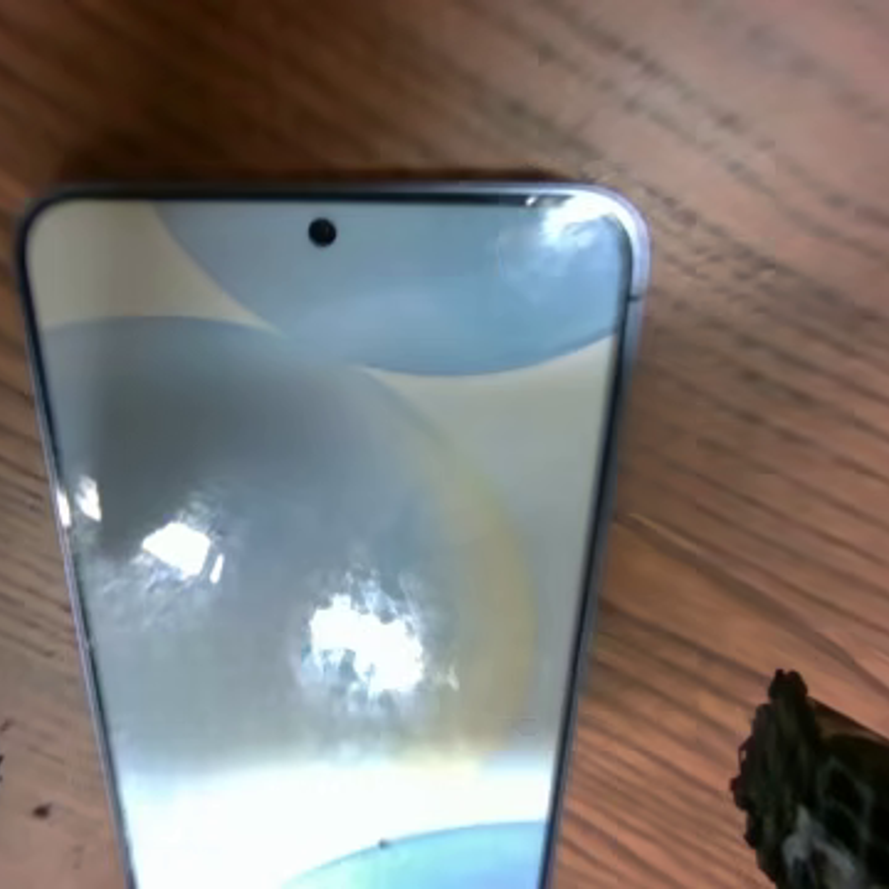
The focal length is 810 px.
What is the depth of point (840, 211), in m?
0.101
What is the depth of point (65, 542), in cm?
12.2
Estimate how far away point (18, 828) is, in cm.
15.1
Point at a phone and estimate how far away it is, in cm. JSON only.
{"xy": [327, 356], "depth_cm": 10.6}
